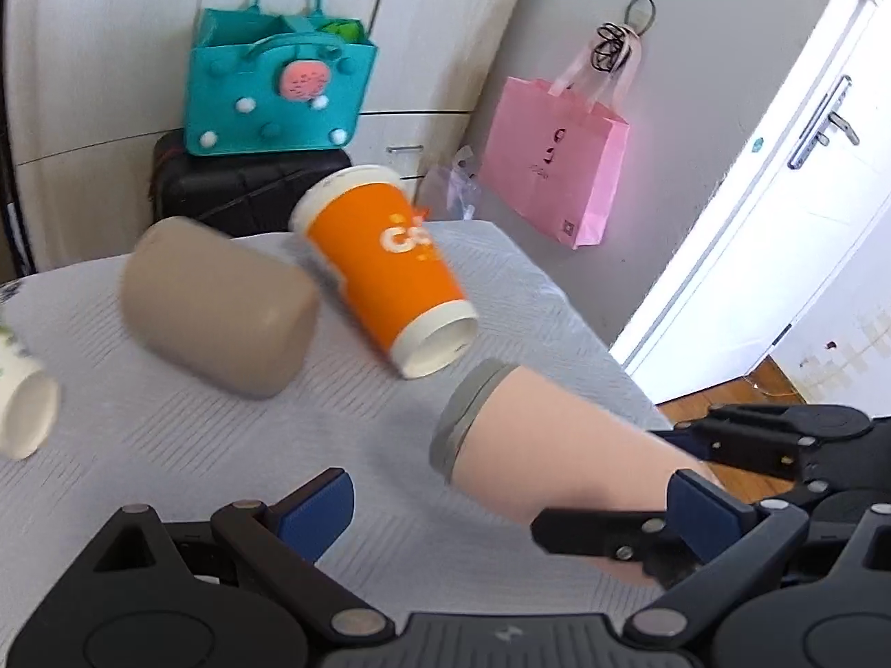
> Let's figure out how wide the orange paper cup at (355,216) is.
Close to 0.067 m.
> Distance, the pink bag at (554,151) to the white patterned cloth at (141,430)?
Roughly 0.876 m.
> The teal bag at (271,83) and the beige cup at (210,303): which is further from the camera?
The teal bag is the more distant one.
